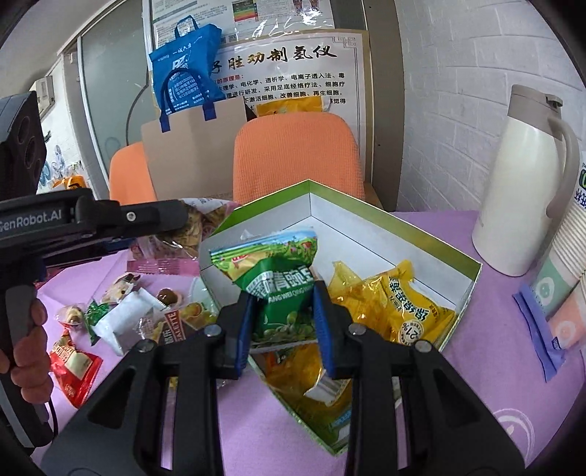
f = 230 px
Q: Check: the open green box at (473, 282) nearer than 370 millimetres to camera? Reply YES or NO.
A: YES
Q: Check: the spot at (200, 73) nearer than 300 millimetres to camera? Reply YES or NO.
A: NO
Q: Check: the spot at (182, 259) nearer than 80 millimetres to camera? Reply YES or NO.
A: NO
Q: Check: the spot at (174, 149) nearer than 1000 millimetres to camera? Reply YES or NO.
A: YES
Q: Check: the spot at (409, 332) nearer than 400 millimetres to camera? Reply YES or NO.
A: YES
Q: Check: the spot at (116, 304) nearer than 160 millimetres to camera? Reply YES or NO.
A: NO
